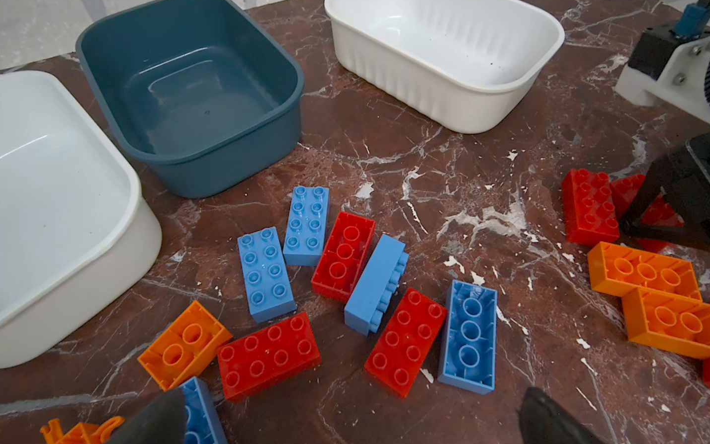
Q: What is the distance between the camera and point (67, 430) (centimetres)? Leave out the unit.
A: 21.7
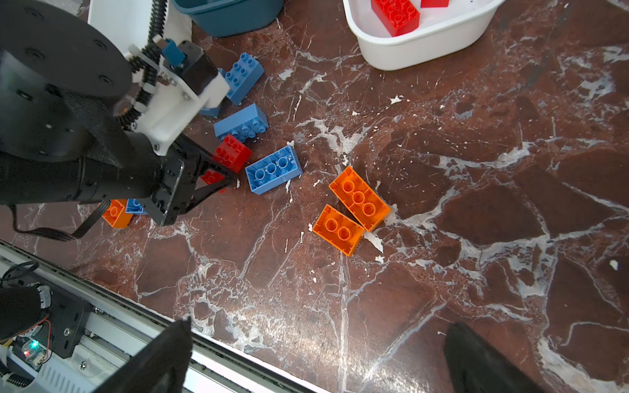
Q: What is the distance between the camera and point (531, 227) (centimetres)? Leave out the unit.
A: 24.6
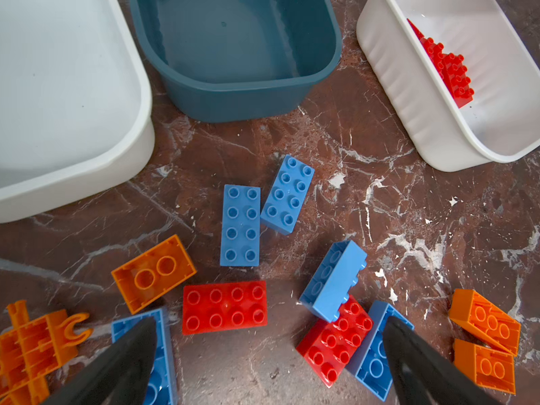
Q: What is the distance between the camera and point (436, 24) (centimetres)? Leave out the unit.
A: 32.5
